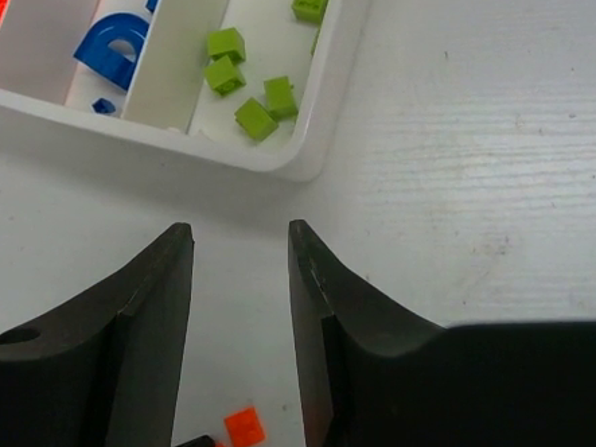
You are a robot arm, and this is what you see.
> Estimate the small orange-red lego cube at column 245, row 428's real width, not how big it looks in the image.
~1.7 cm.
